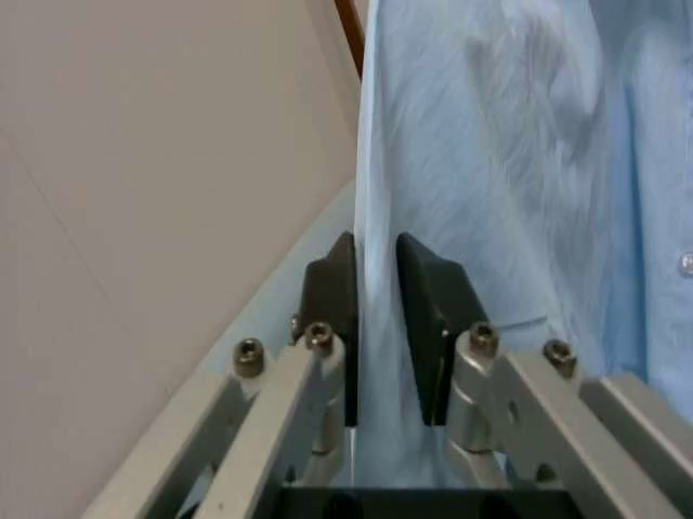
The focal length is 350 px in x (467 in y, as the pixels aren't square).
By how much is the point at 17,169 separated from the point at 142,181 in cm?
14.1

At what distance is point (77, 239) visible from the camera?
0.441m

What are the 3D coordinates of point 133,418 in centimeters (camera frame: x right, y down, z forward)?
(-27.9, 15.7, 46.3)

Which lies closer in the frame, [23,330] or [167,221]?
[23,330]

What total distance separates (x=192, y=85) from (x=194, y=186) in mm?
140

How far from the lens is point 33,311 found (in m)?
0.394

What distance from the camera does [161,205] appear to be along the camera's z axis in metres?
0.540

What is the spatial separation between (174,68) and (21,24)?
200 mm

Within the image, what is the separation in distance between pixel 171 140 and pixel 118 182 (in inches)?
4.22

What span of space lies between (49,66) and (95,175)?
0.363 feet

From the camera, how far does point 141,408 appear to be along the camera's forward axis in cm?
47.4

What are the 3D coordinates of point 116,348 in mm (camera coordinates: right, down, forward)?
(-301, 86, 462)

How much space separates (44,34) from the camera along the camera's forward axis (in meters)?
0.441

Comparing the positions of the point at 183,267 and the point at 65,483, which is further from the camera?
the point at 183,267

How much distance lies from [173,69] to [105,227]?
0.243m

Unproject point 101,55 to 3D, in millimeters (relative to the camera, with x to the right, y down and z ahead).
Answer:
(-345, -223, 494)

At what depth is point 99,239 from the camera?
0.462 m

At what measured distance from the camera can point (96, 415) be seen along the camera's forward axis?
1.407 feet

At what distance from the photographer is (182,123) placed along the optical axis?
1.931 ft

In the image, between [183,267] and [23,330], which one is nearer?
[23,330]

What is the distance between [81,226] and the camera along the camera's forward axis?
0.448 meters
